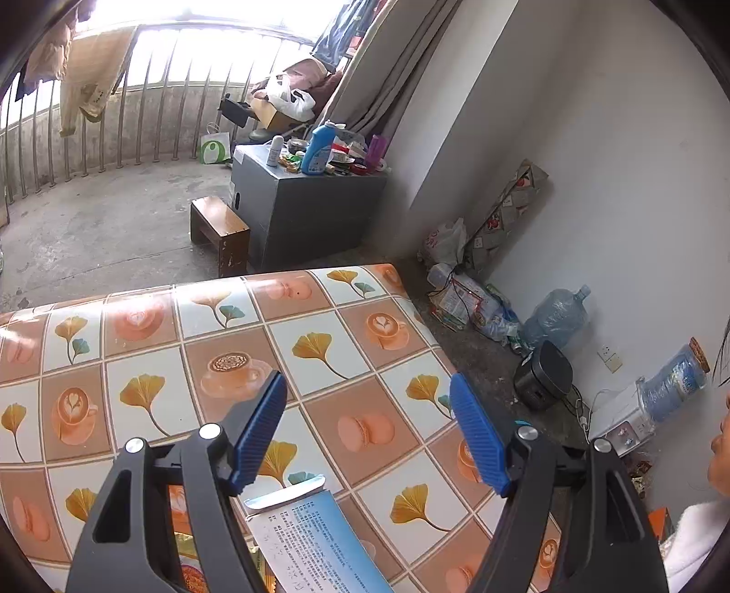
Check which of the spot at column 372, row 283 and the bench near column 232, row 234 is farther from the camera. the bench near column 232, row 234
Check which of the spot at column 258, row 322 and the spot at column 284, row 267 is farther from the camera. the spot at column 284, row 267
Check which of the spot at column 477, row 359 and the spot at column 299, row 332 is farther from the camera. the spot at column 477, row 359
